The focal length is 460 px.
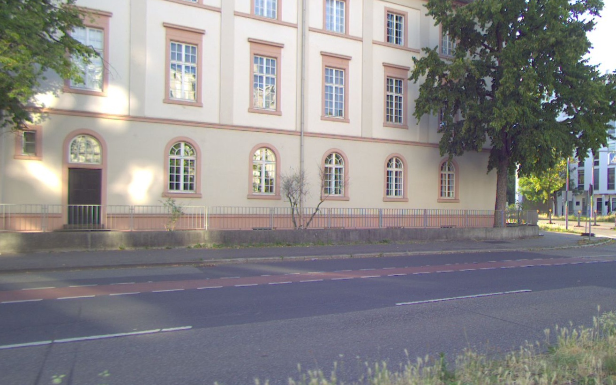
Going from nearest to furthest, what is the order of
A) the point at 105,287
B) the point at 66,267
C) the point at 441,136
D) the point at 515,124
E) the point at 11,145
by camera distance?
the point at 105,287, the point at 66,267, the point at 11,145, the point at 515,124, the point at 441,136

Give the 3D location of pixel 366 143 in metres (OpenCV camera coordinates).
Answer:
(3.07, -2.45, 23.65)

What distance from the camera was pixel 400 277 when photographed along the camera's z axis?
9623mm

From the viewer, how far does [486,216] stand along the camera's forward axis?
26549mm

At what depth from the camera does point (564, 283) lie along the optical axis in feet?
27.8

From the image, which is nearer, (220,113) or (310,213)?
(310,213)

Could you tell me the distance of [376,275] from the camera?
9859 mm

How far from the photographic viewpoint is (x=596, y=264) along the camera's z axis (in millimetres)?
11715

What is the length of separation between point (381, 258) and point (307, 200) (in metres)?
8.97

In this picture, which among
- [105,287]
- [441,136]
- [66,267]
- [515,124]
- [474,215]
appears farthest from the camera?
[474,215]

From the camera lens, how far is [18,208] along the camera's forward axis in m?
18.3

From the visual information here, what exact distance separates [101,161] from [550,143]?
19.0 metres

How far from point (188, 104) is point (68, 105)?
4344 mm

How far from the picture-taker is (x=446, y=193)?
25672 mm

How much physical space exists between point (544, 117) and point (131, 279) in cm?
1865

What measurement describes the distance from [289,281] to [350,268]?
2434 mm

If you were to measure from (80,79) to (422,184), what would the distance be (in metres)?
16.5

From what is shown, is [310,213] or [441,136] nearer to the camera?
[310,213]

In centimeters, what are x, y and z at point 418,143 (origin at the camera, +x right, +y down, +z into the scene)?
(607, -260, 2488)

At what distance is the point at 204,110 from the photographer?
818 inches

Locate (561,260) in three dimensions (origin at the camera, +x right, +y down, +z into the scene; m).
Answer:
(7.52, 1.93, 12.88)

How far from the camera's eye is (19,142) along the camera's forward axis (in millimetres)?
18601

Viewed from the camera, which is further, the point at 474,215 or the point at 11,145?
the point at 474,215
